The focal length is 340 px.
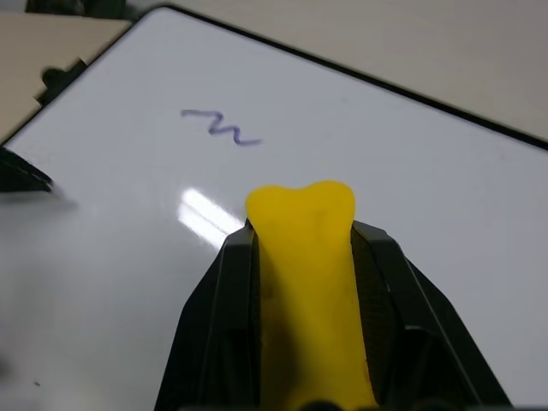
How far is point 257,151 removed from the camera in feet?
0.495

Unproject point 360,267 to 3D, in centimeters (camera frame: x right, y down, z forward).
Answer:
(2.3, 1.6, 8.6)

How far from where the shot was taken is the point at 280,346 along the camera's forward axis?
0.284 feet

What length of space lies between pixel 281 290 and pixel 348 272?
0.063 ft

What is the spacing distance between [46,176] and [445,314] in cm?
15.9

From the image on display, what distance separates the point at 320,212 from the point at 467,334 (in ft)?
0.164

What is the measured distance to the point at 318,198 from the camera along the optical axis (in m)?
0.106

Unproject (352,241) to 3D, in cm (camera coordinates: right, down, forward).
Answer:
(2.4, 1.0, 9.6)

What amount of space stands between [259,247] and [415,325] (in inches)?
1.88

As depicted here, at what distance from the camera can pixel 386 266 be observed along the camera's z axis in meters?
0.072

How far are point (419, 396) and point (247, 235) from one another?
0.171 feet

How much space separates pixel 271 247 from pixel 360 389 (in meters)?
0.042

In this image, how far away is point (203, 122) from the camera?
162mm

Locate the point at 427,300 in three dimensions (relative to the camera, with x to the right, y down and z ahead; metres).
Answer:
(0.031, 0.019, 0.067)

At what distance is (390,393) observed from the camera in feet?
0.224

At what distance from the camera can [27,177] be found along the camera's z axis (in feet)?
0.459

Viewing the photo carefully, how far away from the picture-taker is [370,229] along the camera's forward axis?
9.5cm

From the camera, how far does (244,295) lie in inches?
2.62
